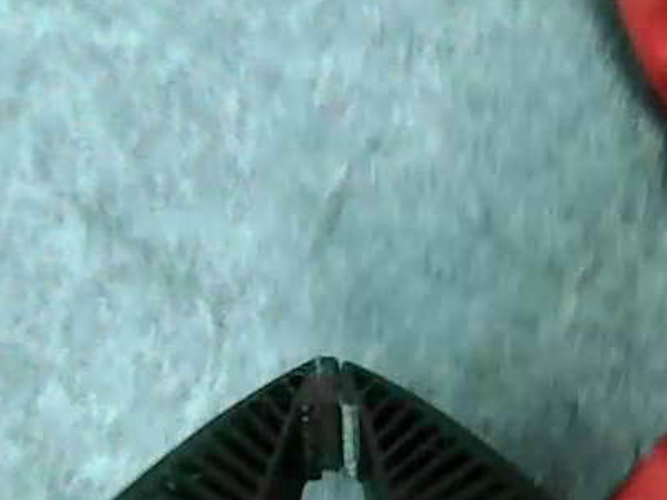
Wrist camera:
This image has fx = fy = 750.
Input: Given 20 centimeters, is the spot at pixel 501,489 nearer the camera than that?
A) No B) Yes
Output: B) Yes
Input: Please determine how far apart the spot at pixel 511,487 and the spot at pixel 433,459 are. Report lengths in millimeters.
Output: 12 millimeters
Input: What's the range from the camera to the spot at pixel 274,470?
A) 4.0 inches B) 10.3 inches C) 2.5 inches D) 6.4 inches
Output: A) 4.0 inches
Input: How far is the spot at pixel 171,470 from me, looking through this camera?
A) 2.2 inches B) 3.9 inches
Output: B) 3.9 inches
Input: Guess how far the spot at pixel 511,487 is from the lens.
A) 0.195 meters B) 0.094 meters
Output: B) 0.094 meters
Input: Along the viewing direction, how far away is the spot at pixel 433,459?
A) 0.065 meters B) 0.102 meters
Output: B) 0.102 meters
